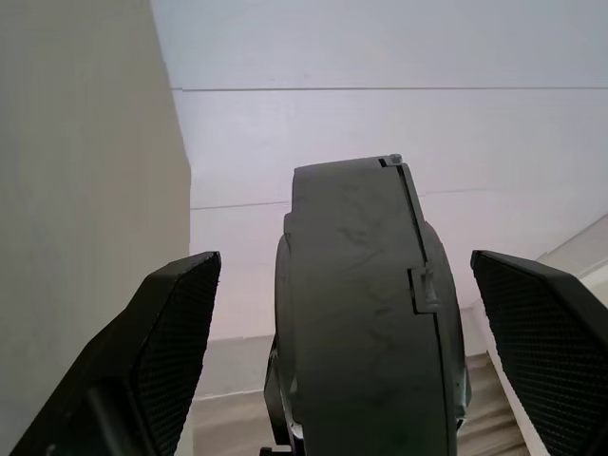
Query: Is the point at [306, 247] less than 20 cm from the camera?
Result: yes
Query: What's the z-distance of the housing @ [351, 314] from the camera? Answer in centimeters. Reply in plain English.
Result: Approximately 8.5 cm.
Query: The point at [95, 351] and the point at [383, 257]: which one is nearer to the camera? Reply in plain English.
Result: The point at [95, 351] is the nearer one.
